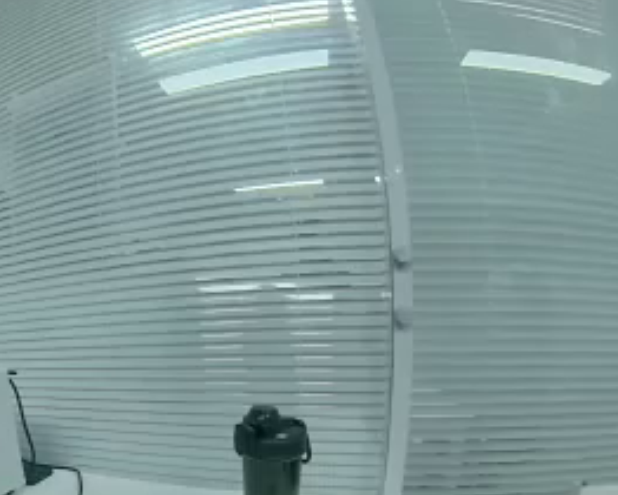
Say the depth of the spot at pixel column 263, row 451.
0.364 m
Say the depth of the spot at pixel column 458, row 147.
0.640 m
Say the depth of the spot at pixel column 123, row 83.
0.698 m
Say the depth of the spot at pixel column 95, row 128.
0.684 m
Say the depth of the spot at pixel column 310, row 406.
0.581 m
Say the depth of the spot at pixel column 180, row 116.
0.675 m
